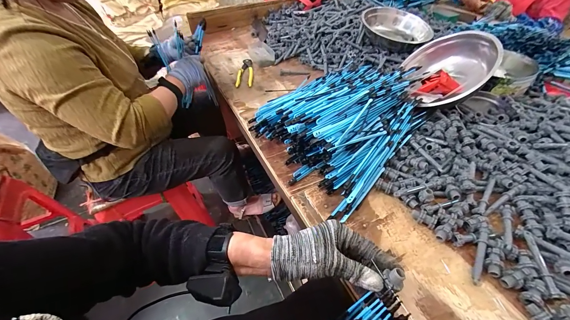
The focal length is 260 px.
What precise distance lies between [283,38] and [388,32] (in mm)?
376

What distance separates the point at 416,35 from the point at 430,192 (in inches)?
25.27

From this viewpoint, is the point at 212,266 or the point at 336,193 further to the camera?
the point at 336,193

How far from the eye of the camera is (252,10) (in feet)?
3.73

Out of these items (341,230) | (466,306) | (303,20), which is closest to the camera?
(341,230)

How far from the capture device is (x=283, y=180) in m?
0.52

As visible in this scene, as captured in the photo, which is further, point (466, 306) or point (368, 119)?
point (368, 119)

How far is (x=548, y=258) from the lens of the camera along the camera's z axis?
0.39 m

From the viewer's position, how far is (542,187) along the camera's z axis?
46.9 cm

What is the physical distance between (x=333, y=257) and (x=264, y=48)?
816 millimetres

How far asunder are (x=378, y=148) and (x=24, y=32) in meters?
0.69

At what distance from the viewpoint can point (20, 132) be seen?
80.60 inches

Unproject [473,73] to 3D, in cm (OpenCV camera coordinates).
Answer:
(43.1, -19.8, 59.0)

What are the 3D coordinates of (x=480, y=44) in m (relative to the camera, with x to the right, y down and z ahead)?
(0.462, -0.274, 0.609)

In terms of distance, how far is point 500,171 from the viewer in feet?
1.61

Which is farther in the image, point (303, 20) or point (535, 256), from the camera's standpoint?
point (303, 20)

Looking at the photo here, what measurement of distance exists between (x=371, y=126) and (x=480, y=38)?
360mm

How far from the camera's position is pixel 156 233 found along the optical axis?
13.94 inches

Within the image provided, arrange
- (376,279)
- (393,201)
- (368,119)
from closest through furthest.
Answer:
(376,279) < (393,201) < (368,119)

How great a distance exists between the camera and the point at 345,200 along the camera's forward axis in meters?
0.46

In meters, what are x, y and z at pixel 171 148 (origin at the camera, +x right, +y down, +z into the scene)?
(-0.354, -0.037, 0.808)

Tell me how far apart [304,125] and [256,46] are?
59.3 cm

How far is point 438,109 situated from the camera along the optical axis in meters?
0.60
